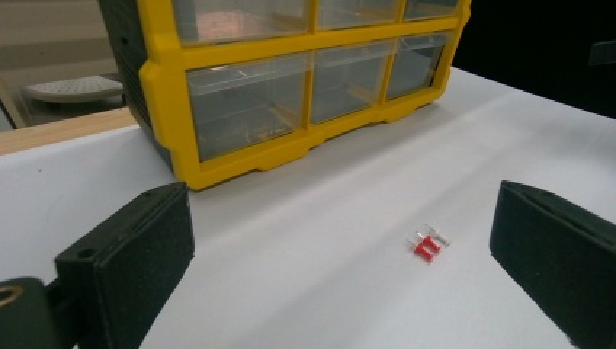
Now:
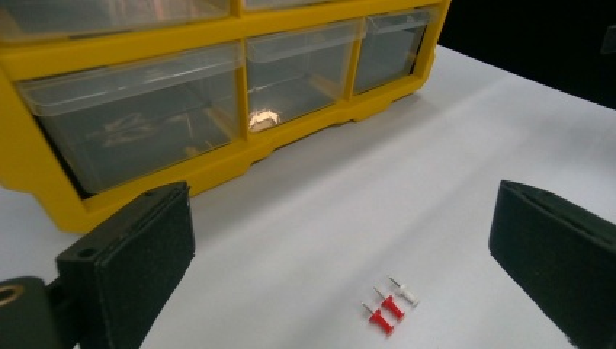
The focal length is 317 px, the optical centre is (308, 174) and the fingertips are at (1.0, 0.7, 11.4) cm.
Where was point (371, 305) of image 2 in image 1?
[415, 242]
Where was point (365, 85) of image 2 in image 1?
[394, 93]
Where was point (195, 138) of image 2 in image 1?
[264, 128]
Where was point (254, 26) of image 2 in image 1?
[323, 41]
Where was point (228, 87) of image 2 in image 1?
[296, 88]
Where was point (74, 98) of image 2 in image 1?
[211, 83]
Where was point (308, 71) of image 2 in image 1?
[346, 83]
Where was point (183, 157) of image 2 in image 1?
[258, 140]
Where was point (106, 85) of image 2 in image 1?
[229, 76]
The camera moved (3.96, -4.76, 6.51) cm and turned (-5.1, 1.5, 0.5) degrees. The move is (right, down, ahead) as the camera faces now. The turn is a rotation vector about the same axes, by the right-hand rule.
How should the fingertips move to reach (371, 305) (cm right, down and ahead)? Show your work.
Match in image 1: (415, 242)
Lens distortion: small
Without the rotation = (415, 242) rotated by (5.1, -1.5, -0.5) degrees = (405, 212)
Disparity in y = 212 - 305 = -93 px
Pixels from centre = 212 - 174 = 38 px
Depth = (focal length · move down - pixels from centre · move ahead) / disparity = (317 · (-4.76) - 38 · 6.51) / (-93) = (-1508.92 - 247.38) / (-93) = -1756.3 / (-93) = 18.9 cm
Right of the camera = (x - centre x) · depth / focal length = (371 - 308) · 18.9 / 317 = 3.8 cm
Down from the camera = (y - centre y) · depth / focal length = (305 - 174) · 18.9 / 317 = 7.8 cm
From the fingertips = (right, down, depth) - fingertips = (3.8, 7.8, 18.9) - (1.0, 0.7, 11.4) = (2.8, 7.1, 7.5) cm
Between the fingers? no
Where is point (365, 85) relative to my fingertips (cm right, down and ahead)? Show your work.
Match in image 1: (394, 93)
Lens distortion: small
Without the rotation = (394, 93) rotated by (5.1, -1.5, -0.5) degrees = (387, 62)
Disparity in y = 62 - 85 = -23 px
Pixels from centre = 62 - 174 = -112 px
Depth = (focal length · move down - pixels from centre · move ahead) / disparity = (317 · (-4.76) - (-112) · 6.51) / (-23) = (-1508.92 - (-729.12)) / (-23) = -779.8 / (-23) = 33.9 cm
Right of the camera ≈ 6.1 cm
Down from the camera ≈ -9.7 cm
From the fingertips = (right, down, depth) - fingertips = (6.1, -9.7, 33.9) - (1.0, 0.7, 11.4) = (5.1, -10.4, 22.5) cm
Between the fingers? no
